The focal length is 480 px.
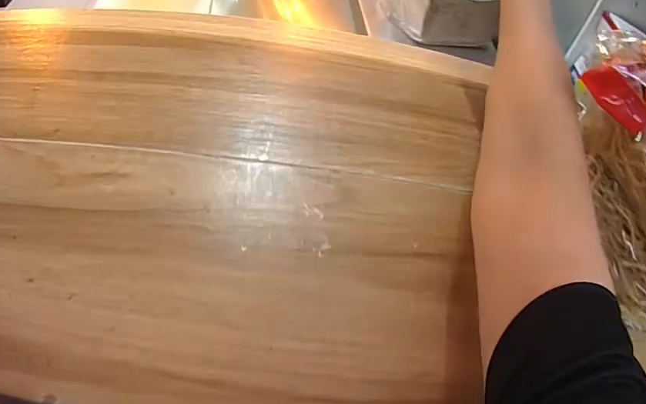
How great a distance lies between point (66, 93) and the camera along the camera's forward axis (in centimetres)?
35.9

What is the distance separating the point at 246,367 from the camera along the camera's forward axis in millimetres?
270

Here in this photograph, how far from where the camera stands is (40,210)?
0.296 meters

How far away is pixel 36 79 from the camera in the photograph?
362mm

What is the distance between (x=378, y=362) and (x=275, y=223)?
120mm

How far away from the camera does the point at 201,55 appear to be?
418 millimetres

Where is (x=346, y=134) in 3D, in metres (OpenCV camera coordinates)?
(0.021, -0.056, 0.397)

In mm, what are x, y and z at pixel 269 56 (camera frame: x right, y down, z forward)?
(-48, -140, 442)

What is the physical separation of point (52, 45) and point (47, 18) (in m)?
0.054

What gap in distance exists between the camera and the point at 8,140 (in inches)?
12.53

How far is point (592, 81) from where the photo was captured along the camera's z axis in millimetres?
266

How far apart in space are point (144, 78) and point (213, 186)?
0.132 meters

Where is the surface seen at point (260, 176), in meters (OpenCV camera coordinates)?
(-0.046, -0.019, 0.353)

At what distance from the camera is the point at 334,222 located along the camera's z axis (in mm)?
345

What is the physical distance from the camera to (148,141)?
13.67 inches
